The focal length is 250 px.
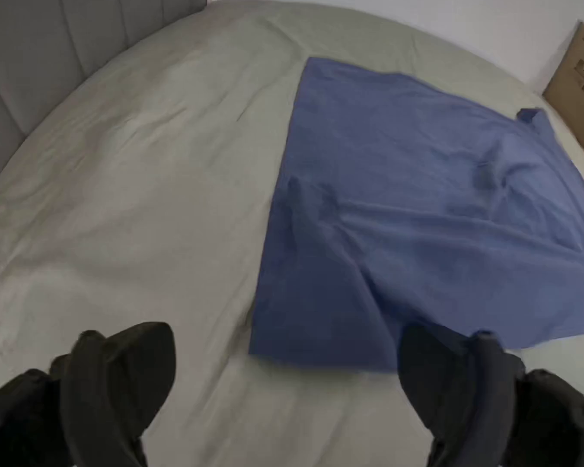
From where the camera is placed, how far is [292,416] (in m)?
0.12

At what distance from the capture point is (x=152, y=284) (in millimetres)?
144

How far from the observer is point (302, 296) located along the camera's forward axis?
148 millimetres

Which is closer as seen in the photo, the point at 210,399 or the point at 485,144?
the point at 210,399

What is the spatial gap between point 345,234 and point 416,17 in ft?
3.14

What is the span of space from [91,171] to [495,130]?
0.55 meters

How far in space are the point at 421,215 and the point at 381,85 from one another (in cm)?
22.1

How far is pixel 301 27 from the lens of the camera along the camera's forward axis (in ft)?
1.34

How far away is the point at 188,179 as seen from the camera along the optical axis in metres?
0.19

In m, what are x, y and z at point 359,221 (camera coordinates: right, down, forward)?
(0.051, -0.009, 0.180)

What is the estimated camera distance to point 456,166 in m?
0.23

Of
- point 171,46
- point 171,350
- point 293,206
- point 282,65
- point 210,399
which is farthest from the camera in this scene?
point 171,46

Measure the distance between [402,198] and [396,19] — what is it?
88.0cm

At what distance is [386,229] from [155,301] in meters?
0.17

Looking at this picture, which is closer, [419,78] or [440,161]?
[440,161]

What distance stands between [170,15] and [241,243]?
27.95 inches

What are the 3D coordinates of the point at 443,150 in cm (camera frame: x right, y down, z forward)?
(17.3, -9.1, 23.5)

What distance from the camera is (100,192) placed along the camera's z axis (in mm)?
173

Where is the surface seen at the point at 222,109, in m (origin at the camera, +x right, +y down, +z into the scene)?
(-0.074, -0.132, 0.233)

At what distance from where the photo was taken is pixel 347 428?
11.3cm

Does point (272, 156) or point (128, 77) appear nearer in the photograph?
point (272, 156)

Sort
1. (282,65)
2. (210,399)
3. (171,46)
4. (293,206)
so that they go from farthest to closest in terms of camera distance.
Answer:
(171,46) → (282,65) → (293,206) → (210,399)

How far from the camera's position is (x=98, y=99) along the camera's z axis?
0.807ft
